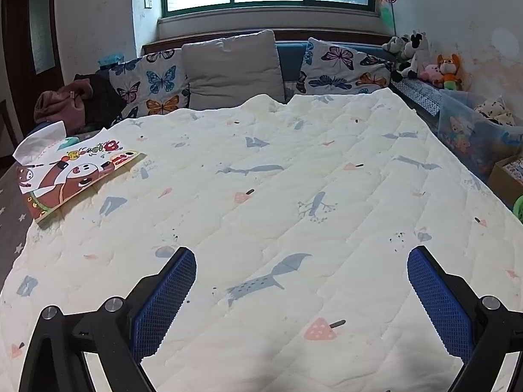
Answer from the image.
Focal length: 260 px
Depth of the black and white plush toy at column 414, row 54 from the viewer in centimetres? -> 149.3
